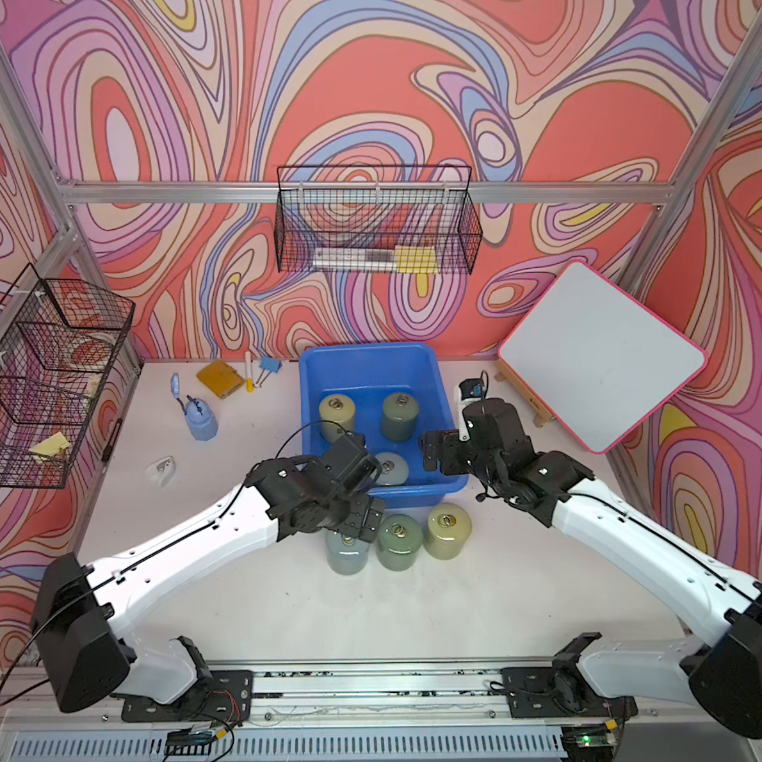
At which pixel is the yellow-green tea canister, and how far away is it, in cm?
(449, 524), 83.6 cm
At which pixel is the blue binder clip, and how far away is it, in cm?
(268, 365), 120.7 cm
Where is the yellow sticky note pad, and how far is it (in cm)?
(222, 380), 117.3 cm
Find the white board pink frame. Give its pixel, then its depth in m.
(599, 362), 1.143 m
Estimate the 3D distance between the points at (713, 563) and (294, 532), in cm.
41.9
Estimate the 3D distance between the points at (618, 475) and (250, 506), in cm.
88.6
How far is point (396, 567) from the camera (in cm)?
88.3
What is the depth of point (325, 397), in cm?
102.9
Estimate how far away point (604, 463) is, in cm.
103.2
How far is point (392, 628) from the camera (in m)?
0.814
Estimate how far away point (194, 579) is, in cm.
46.1
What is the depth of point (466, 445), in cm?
70.5
